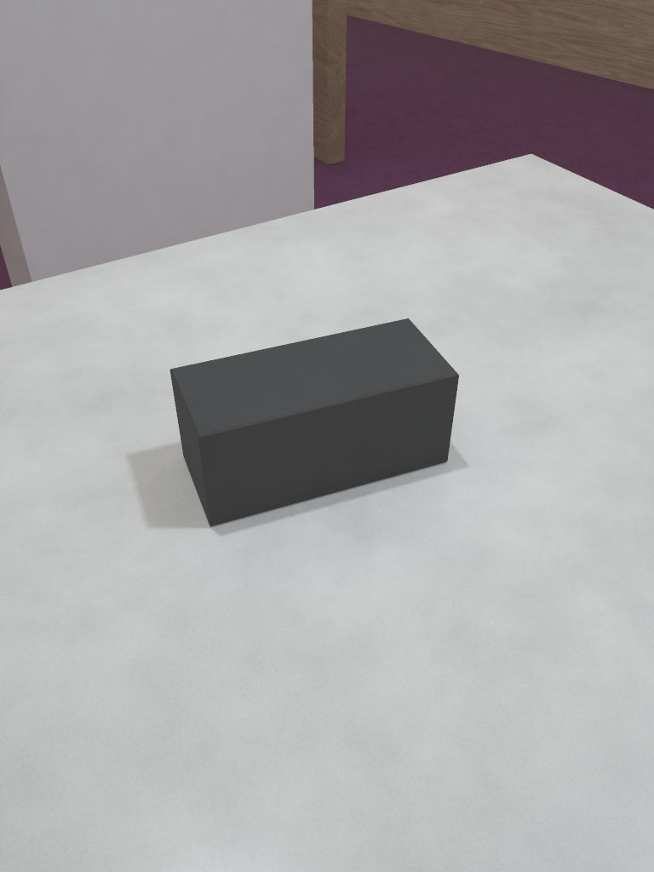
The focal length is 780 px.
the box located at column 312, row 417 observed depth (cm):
29.1
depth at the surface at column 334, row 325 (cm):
42.0
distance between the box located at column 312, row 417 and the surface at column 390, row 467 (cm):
5.0
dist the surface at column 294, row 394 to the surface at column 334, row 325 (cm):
13.4
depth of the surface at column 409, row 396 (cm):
30.3
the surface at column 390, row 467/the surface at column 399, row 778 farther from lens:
surface at column 390, row 467
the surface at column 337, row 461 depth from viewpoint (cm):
31.1
